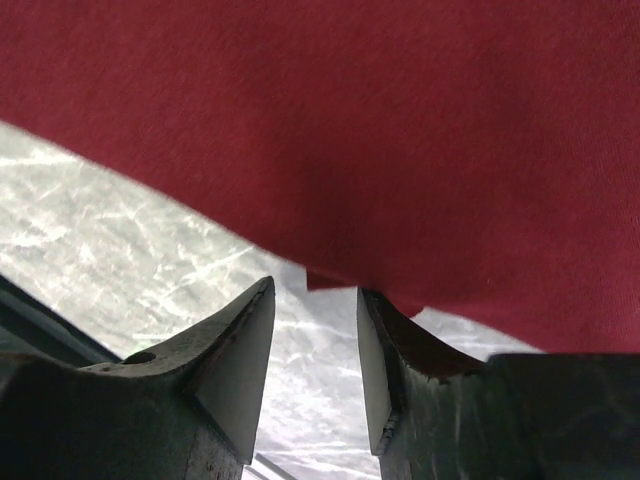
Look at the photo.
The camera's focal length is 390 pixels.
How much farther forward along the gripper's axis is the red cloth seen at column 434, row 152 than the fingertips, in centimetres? 0.8
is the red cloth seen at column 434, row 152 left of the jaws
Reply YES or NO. NO
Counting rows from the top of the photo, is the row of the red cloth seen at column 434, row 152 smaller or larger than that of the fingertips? smaller
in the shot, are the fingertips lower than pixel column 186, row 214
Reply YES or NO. YES
